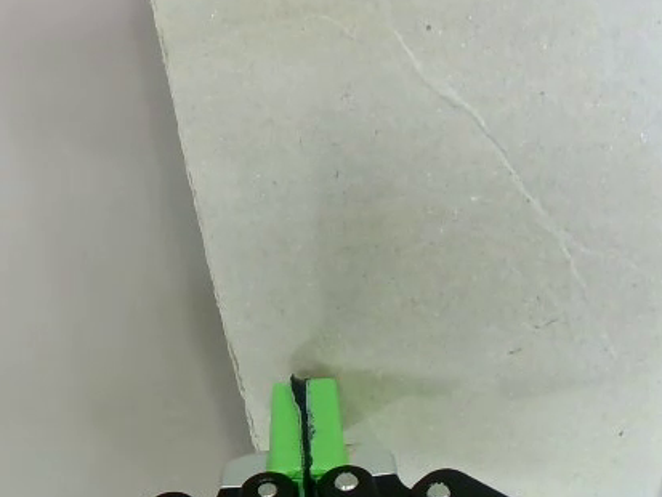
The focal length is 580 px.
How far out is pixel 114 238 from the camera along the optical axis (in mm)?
215

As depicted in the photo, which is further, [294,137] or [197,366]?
[197,366]

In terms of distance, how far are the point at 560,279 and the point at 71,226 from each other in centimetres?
17.8

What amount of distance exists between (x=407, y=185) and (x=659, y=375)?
0.091 metres

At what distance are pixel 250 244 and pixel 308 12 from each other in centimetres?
5.8

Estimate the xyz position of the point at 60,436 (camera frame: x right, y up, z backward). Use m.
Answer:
(-0.129, -0.092, -0.249)

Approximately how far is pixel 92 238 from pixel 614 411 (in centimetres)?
19.4

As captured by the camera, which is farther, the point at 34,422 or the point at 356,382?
the point at 34,422

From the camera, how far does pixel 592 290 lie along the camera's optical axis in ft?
0.452

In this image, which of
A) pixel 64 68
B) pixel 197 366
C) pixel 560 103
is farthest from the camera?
pixel 197 366

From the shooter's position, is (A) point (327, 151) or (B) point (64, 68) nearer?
(A) point (327, 151)

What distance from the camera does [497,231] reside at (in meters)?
0.135

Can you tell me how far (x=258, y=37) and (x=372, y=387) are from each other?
0.093m

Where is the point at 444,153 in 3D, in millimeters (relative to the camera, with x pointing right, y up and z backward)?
(26, 22, -131)

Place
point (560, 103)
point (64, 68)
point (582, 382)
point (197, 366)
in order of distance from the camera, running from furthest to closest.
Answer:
point (197, 366), point (64, 68), point (582, 382), point (560, 103)

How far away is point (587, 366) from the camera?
0.474 feet

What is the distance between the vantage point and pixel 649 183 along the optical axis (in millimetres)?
128

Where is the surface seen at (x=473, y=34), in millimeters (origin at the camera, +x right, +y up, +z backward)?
(32, 47, -120)

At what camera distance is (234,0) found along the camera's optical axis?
0.122m

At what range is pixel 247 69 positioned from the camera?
5.04 inches

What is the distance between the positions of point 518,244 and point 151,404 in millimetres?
176

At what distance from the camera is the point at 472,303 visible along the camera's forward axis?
142mm

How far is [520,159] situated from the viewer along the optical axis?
0.129m
